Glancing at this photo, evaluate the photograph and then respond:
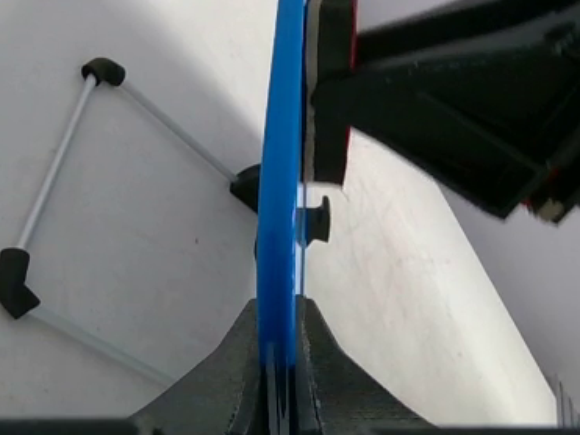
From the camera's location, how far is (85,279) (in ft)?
0.865

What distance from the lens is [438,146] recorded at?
21.8 centimetres

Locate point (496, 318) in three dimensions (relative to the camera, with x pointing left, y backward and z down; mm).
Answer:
(-254, -750, 124)

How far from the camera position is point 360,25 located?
32.26 inches

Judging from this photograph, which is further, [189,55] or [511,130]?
[189,55]

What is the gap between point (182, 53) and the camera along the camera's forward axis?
412mm

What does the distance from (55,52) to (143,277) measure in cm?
12.3

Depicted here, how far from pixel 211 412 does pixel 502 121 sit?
16.4cm

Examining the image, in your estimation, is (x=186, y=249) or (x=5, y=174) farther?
(x=186, y=249)

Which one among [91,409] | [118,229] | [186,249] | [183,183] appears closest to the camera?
[91,409]

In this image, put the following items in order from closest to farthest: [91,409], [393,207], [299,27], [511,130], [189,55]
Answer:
[299,27] → [511,130] → [91,409] → [189,55] → [393,207]

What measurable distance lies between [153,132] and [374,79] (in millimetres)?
177

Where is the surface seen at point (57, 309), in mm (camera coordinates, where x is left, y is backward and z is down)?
(94, -244, 37)

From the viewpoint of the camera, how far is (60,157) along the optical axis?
280mm

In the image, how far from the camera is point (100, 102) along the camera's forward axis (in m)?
0.323

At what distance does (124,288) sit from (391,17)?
2.075 feet

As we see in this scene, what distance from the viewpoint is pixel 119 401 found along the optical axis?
9.77 inches

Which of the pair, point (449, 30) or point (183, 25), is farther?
point (183, 25)

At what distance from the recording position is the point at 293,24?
0.142 meters

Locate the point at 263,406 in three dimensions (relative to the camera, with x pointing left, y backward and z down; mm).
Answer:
(4, -100, 31)

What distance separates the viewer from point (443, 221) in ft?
2.423

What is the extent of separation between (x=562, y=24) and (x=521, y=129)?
0.114 ft

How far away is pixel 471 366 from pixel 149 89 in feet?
1.364
